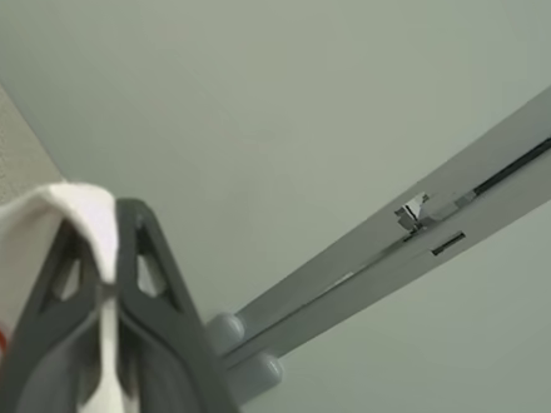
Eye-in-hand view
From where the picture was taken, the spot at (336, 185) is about 602mm away.
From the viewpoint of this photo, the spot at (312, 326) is 643mm away.
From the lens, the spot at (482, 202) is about 563mm away.
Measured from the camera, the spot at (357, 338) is 629mm away.
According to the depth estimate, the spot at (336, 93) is 584mm from the camera.
